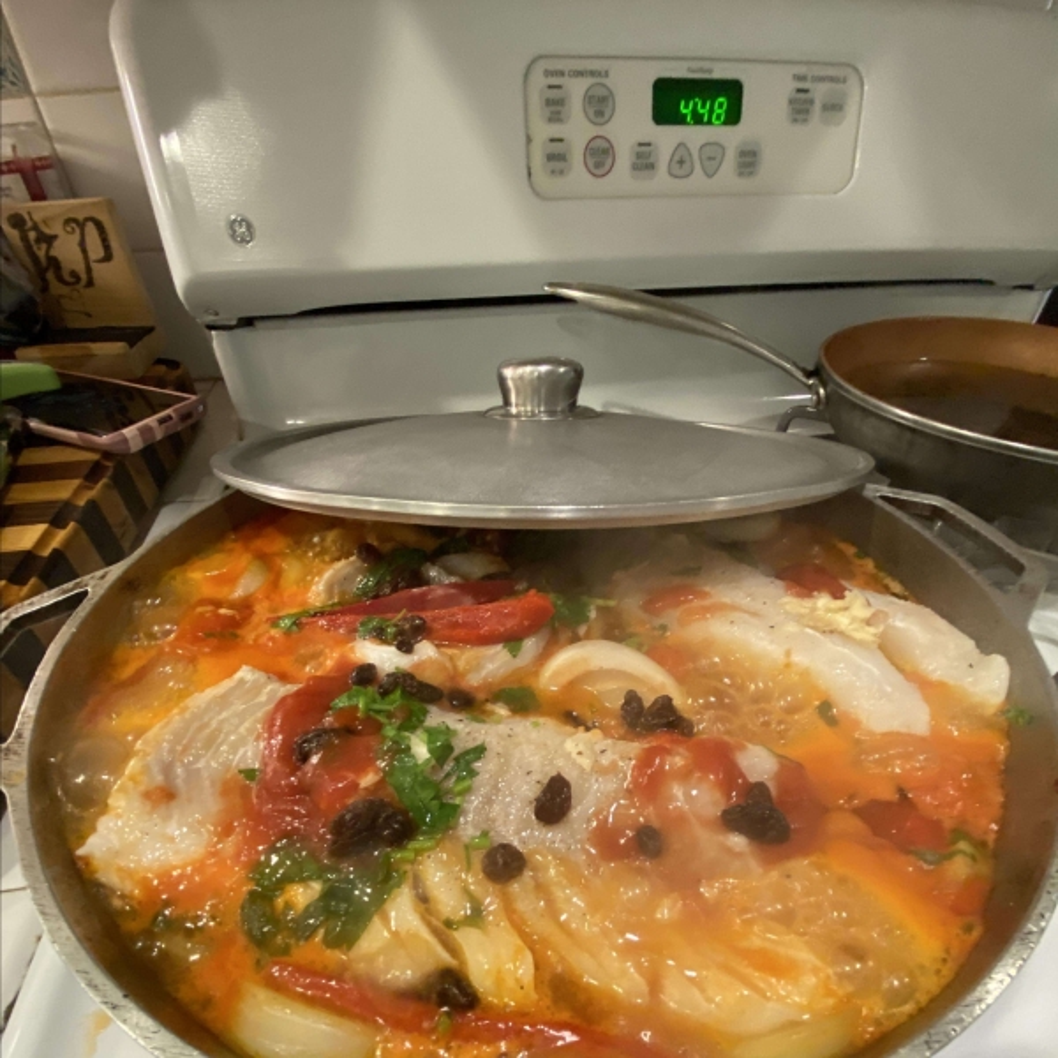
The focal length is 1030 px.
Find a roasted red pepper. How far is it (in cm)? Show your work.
Pixel: (413, 602)
Endpoints: (302, 621), (514, 584)
Size in pixels = √((514 - 302)² + (621 - 584)²) = 215 px
Real size ≈ 9.1 cm
Distance from the camera = focal length × real size / size in pixels = 1030 × 9.1 / 215 = 43.6 cm
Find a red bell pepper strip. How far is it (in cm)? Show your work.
Pixel: (427, 1014)
Endpoints: (265, 976), (660, 1057)
Size in pixels = √((660 - 265)² + (1057 - 976)²) = 403 px
Real size ≈ 12.3 cm
Distance from the camera = focal length × real size / size in pixels = 1030 × 12.3 / 403 = 31.4 cm
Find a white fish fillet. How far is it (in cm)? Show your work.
Pixel: (801, 648)
Endpoints: (632, 584), (928, 722)
Size in pixels = √((928 - 632)² + (722 - 584)²) = 327 px
Real size ≈ 12.8 cm
Distance from the camera = focal length × real size / size in pixels = 1030 × 12.8 / 327 = 40.3 cm
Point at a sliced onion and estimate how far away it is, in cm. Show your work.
Pixel: (609, 672)
Endpoints: (545, 663), (683, 690)
Size in pixels = √((683 - 545)² + (690 - 663)²) = 141 px
Real size ≈ 5.4 cm
Distance from the camera = focal length × real size / size in pixels = 1030 × 5.4 / 141 = 39.4 cm
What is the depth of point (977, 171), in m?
0.461
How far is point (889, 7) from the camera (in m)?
0.432
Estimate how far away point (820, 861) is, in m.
0.338
